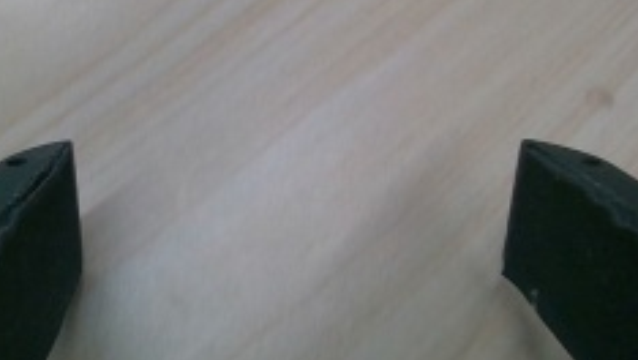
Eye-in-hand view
Of point (601, 167) and point (20, 12), the one in front from the camera's view is point (601, 167).
The estimated distance from point (524, 129) to point (121, 279) is 9 centimeters.
Comparing how far point (121, 279) and point (524, 129) are from the camera, the farther is point (524, 129).
The range from the camera to point (393, 260) is 11 centimeters.
From where the picture was taken, point (279, 145) is about 12 centimeters away.
